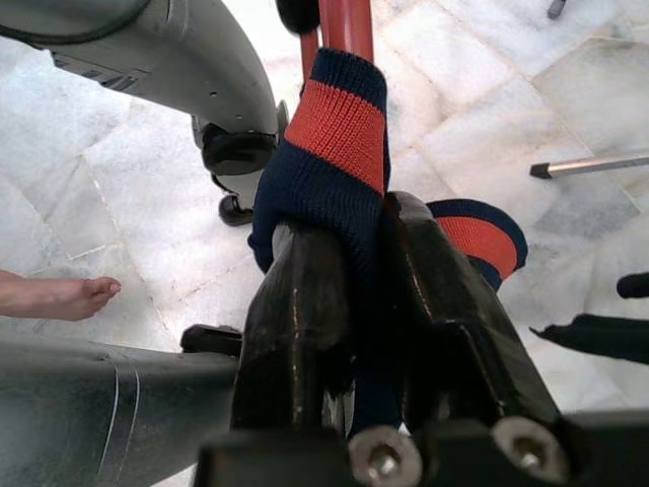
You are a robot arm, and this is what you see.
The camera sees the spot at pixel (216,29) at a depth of 28cm.
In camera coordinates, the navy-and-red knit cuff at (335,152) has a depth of 8cm.
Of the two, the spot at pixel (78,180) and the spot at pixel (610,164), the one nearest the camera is the spot at pixel (610,164).
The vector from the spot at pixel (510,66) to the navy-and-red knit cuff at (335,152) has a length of 92cm.
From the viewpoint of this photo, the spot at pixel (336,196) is 7cm away.
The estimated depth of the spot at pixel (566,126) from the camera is 81cm.
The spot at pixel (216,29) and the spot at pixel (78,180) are 70cm apart.
